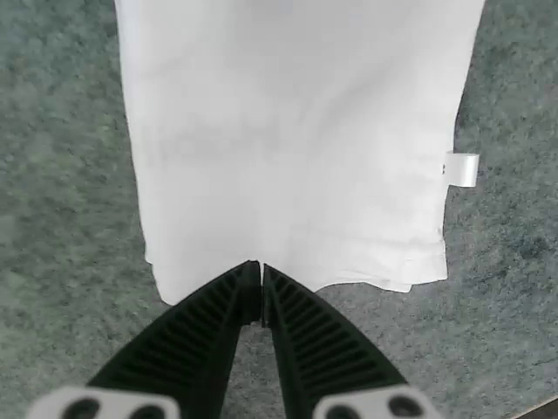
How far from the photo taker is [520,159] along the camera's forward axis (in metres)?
0.193

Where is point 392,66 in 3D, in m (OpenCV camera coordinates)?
(0.048, -0.064, 0.178)

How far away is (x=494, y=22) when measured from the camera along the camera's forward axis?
0.562ft

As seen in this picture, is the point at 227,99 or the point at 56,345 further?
the point at 56,345

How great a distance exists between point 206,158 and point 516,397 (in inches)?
9.32

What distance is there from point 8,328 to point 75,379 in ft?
0.159

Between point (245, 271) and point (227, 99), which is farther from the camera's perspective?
point (227, 99)

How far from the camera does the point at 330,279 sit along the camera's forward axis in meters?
0.214

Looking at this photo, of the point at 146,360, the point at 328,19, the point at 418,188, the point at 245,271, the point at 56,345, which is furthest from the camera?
the point at 56,345

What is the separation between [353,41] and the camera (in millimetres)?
173

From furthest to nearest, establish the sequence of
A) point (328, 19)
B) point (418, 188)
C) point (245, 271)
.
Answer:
1. point (418, 188)
2. point (328, 19)
3. point (245, 271)

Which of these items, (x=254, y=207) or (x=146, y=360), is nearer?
(x=146, y=360)

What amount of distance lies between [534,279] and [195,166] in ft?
0.627

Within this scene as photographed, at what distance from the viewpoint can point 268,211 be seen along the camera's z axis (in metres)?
0.193

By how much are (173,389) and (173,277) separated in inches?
5.19

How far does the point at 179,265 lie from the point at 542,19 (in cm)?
20.3

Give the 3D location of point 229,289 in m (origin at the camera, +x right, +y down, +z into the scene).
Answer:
(-0.017, 0.023, 0.116)

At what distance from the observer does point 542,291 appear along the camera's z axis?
21.9cm

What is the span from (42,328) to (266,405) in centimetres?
13.9

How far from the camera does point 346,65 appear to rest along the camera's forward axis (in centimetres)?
17.7

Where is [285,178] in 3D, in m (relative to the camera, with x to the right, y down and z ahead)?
(-0.001, -0.016, 0.194)

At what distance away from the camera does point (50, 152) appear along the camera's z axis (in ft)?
0.627

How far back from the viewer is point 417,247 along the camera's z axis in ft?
0.683
